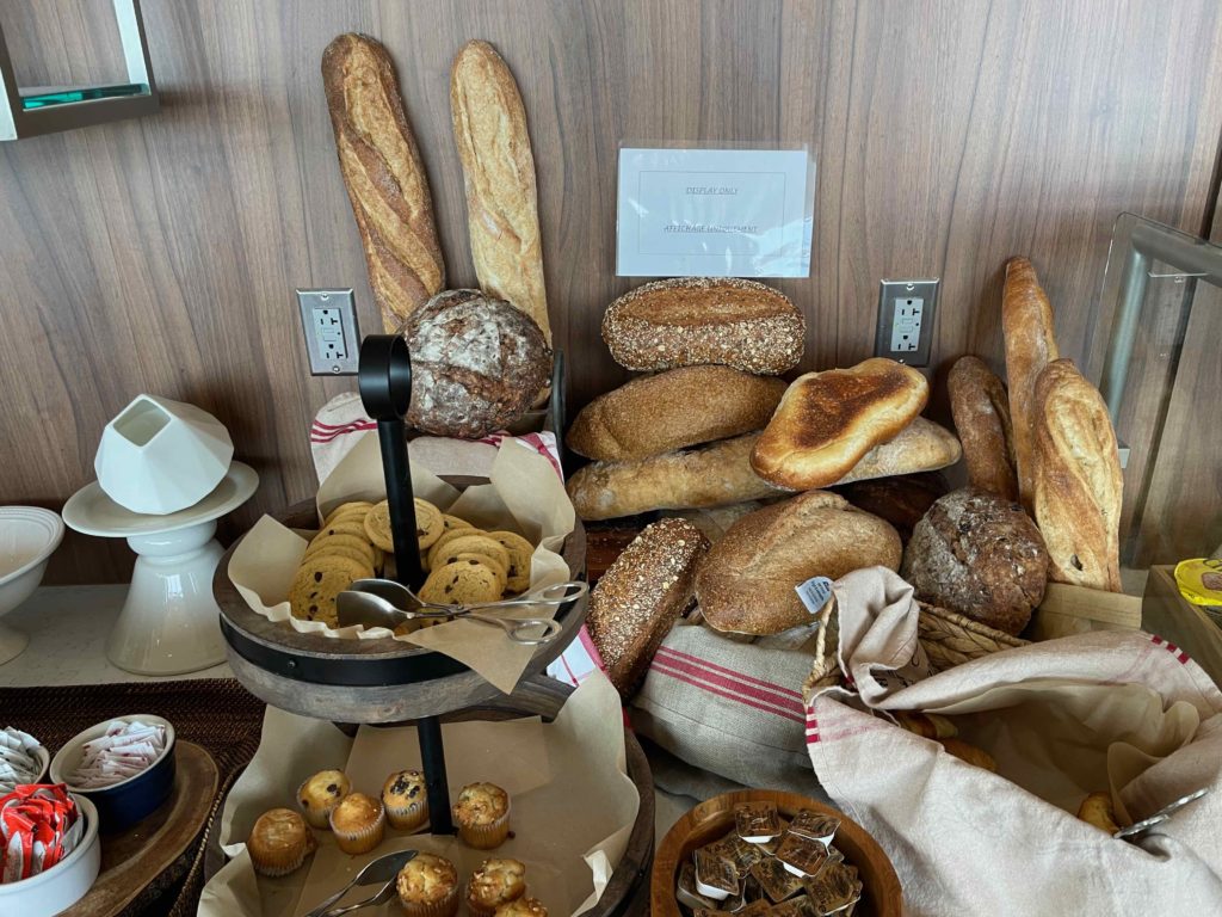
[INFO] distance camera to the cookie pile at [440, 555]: 3 ft
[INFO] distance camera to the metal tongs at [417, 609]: 3 ft
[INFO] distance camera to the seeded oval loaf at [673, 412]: 5 ft
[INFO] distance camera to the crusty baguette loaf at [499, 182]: 5 ft
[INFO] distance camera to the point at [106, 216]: 5 ft
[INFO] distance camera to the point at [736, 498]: 5 ft
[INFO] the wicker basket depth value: 4 ft
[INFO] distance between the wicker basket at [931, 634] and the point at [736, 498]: 1 ft
